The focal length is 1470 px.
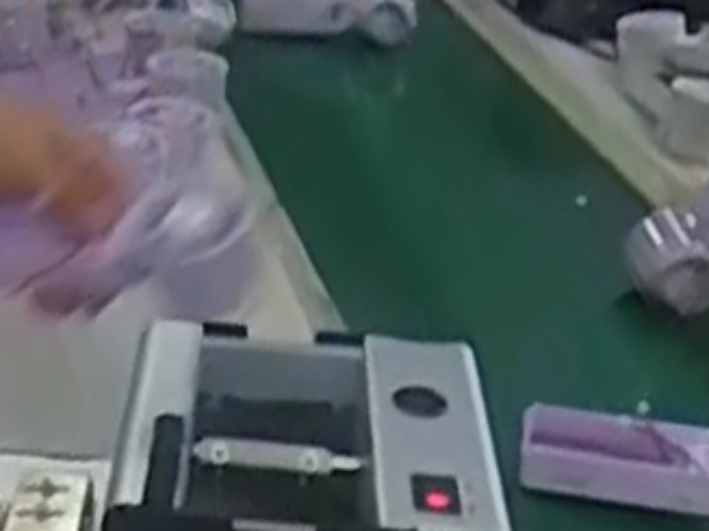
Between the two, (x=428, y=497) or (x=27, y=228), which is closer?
(x=428, y=497)

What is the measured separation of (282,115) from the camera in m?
1.406

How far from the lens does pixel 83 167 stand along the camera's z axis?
710 millimetres

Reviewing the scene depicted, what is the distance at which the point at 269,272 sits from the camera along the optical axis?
839 mm

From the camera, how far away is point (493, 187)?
1.435 m

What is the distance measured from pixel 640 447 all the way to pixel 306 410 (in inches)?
9.87

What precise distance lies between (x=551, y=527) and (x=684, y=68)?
0.607 metres

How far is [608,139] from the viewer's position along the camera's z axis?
1.228 meters

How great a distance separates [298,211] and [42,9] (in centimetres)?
47.1

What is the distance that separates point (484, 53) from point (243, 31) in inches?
9.00

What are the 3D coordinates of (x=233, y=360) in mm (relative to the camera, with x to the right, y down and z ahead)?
(-45, 36, 548)

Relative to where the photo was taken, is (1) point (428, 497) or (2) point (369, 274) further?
(2) point (369, 274)

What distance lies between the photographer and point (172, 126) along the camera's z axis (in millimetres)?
932

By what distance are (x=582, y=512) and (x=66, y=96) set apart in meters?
0.450

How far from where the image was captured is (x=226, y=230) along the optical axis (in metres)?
0.668

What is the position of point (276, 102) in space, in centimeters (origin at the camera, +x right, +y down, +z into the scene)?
(-7.4, -15.3, 139.0)

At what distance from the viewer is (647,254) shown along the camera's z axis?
999mm

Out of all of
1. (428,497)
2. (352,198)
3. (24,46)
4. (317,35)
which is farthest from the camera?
(352,198)

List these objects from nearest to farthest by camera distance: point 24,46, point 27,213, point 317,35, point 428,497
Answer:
1. point 428,497
2. point 27,213
3. point 24,46
4. point 317,35

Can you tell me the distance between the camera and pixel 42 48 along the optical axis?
3.362 feet

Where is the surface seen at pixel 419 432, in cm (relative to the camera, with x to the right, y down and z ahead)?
(2.1, 5.5, 49.4)

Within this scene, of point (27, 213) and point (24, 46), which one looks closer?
point (27, 213)

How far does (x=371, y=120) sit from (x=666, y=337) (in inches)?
19.65
